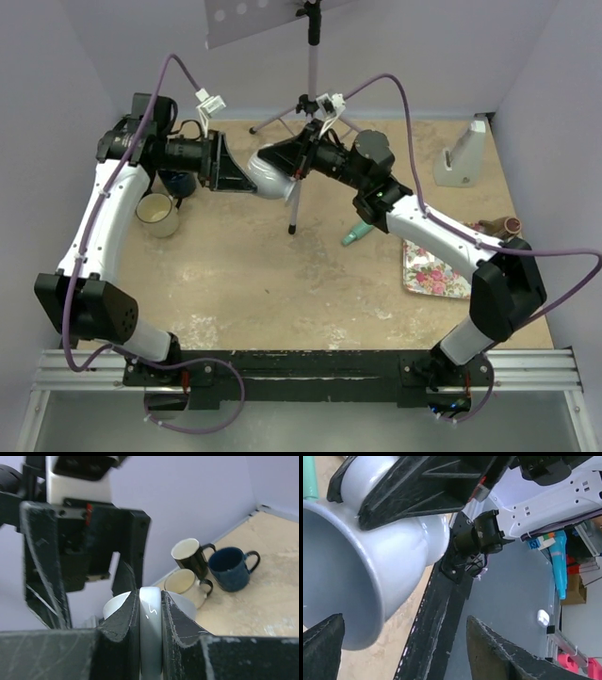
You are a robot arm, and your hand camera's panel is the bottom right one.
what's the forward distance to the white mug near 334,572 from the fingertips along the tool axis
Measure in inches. Roughly 1.5 inches
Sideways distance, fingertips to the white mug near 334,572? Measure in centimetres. Left 4.5 centimetres
